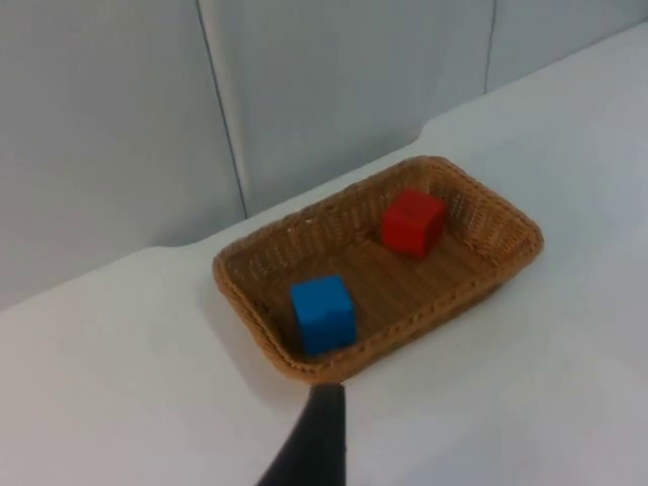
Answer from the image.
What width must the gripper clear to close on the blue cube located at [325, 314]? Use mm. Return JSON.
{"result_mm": 52}
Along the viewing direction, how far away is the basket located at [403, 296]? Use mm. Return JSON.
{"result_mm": 630}
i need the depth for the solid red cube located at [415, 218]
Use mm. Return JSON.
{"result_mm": 636}
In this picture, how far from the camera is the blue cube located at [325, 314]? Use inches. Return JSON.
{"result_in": 21.8}
